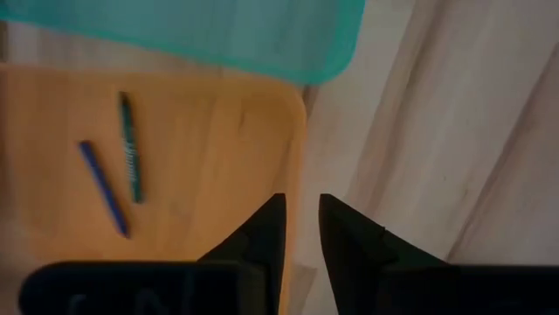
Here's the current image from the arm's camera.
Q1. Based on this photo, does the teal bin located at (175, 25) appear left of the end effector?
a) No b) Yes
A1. b) Yes

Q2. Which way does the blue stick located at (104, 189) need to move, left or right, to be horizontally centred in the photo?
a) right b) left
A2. a) right

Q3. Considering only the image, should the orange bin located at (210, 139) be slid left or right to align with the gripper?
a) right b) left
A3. a) right

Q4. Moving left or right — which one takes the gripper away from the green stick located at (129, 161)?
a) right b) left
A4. a) right

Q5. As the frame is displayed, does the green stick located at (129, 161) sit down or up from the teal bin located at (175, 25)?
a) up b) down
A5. b) down

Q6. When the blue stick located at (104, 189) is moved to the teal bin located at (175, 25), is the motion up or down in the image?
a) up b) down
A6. a) up

